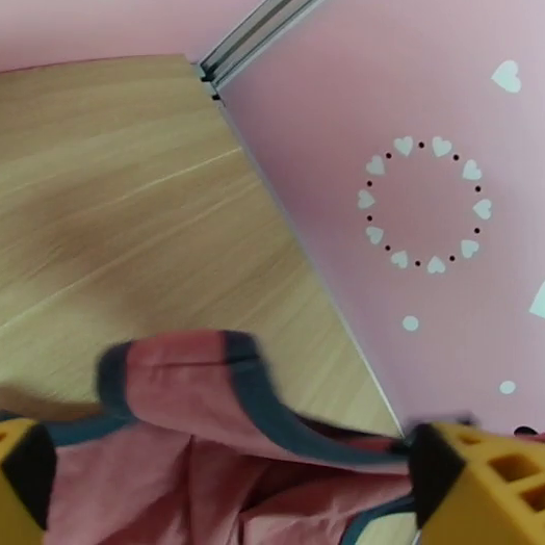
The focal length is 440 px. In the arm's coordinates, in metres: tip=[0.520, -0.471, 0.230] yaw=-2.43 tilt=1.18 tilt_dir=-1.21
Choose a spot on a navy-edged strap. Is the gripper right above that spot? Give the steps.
Navy-edged strap: pixel (357, 528)
Going straight down, the gripper lands at: (17, 454)
Gap right in the image ≈ 0.236 m
Gap up in the image ≈ -0.053 m
Image right, in the arm's axes = (cos(yaw), sin(yaw)) = (cos(-2.43), sin(-2.43)) = (-0.757, -0.653)
Image up, in the arm's axes = (-sin(yaw), cos(yaw)) = (0.653, -0.757)
Move = gap right * image right + gap up * image up = 0.236 * (-0.757, -0.653) + (-0.053) * (0.653, -0.757) = (-0.213, -0.114) m
Goal = tip + move = (0.520, -0.471) + (-0.213, -0.114) = (0.307, -0.585) m
Distance to move = sqrt((-0.213)^2 + (-0.114)^2) = 0.242 m
Lined up (within 0.02 m)? 0.242 >= 0.02, so no
